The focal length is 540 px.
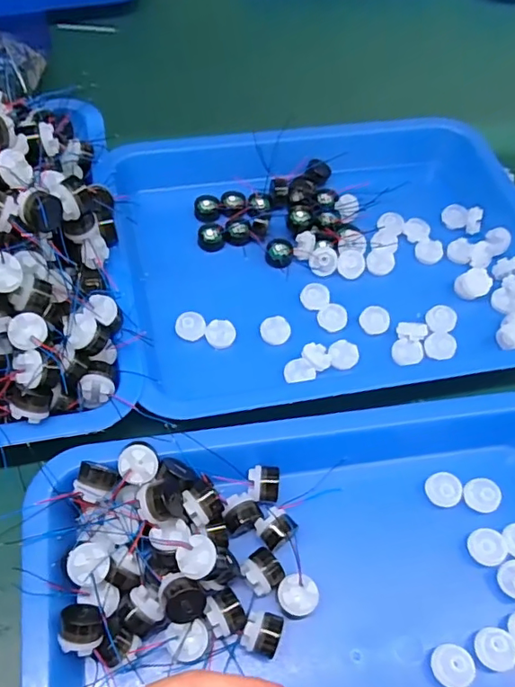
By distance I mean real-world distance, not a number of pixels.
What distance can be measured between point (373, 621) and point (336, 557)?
39 mm

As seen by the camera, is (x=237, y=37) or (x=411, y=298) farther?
(x=237, y=37)

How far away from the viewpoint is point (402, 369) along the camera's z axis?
0.384 m

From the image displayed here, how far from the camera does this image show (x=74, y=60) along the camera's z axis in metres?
0.641

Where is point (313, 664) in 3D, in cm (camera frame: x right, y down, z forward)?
(3.0, 16.9, 26.1)

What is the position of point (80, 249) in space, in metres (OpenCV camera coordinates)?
(-0.115, -0.058, 0.353)

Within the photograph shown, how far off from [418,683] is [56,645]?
18.7 centimetres

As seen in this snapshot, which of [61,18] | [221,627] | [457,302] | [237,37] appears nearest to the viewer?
[221,627]

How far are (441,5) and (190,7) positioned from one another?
32.5 cm

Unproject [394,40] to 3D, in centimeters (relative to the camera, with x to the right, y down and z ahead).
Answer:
(18.2, -40.2, 82.3)

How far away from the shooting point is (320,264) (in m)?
0.423

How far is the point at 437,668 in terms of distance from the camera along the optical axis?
0.856ft

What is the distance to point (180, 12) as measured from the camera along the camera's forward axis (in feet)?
2.356

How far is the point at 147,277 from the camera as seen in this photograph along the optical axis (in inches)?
16.21

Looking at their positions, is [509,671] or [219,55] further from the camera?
[219,55]

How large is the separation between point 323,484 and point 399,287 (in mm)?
181

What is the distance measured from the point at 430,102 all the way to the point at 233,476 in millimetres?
763

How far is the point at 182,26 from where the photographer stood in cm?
73.2

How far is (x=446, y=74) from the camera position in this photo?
2.787ft

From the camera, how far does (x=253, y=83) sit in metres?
0.828

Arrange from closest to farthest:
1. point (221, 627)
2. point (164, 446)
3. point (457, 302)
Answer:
point (221, 627) → point (164, 446) → point (457, 302)

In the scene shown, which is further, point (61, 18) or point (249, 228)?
point (61, 18)

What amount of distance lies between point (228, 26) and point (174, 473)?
0.671 metres
